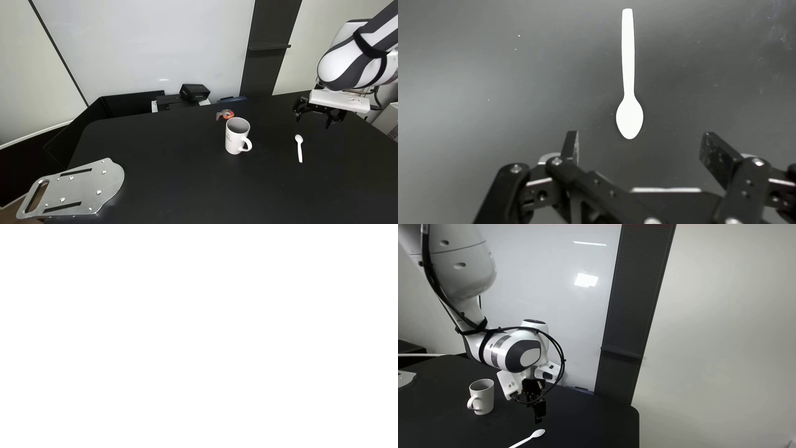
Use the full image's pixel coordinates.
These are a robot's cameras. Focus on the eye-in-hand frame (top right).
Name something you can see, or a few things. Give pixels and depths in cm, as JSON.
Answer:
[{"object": "spoon", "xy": [629, 68], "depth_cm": 25.8}]

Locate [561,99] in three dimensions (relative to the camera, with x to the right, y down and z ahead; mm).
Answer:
(-44, -16, 272)

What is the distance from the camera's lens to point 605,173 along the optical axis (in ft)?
1.002

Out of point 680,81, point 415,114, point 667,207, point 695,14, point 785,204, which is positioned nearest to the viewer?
point 667,207

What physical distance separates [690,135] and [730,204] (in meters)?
0.217

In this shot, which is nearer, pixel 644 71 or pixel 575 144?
pixel 575 144

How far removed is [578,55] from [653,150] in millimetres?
151

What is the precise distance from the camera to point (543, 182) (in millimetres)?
112

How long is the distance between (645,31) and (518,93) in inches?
6.38

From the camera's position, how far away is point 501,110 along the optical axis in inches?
10.98

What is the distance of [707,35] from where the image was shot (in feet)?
0.802

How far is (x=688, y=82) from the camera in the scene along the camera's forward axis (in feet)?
0.858

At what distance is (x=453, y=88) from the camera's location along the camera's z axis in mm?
272

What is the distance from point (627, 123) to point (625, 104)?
0.025m

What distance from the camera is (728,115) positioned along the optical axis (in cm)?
27.3

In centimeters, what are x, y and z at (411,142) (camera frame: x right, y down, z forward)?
(-24.3, 3.8, 29.8)

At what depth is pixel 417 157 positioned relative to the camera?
305mm

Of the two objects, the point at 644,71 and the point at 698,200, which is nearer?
the point at 698,200
